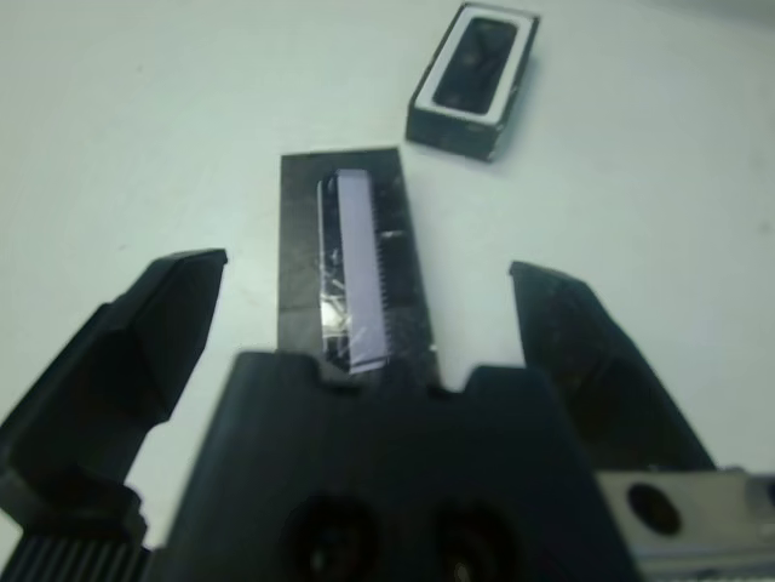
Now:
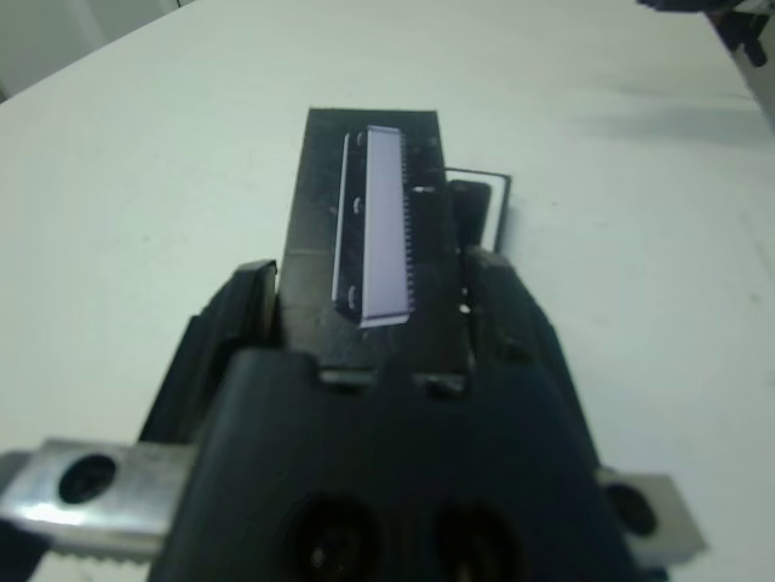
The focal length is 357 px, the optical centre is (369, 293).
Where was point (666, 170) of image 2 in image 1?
[696, 43]
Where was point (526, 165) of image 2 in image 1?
[554, 21]
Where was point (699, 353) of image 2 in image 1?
[698, 205]
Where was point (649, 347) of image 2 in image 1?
[651, 196]
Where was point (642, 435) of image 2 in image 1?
[629, 267]
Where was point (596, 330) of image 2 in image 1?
[601, 178]
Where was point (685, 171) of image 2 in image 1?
[715, 46]
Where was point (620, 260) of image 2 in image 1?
[637, 118]
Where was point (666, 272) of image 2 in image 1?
[680, 133]
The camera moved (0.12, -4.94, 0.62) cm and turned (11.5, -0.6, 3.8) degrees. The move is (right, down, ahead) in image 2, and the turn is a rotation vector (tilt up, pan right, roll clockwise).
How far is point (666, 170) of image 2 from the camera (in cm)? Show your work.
Same point in image 1: (696, 43)
Lens distortion: too large to triangulate
Estimated depth: about 26.8 cm
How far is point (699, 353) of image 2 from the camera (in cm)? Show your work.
Same point in image 1: (698, 205)
Lens distortion: small
Corrected for the turn = (698, 205) rotated by (-11.5, 0.6, -3.8) degrees = (689, 257)
Disparity in y = 257 - 353 = -96 px
Pixels from centre = 257 - 293 = -36 px
Depth = (focal length * move down - pixels from centre * move ahead) / disparity = (357 * (-4.94) - (-36) * 0.62) / (-96) = (-1763.58 - (-22.32)) / (-96) = -1741.26 / (-96) = 18.1 cm
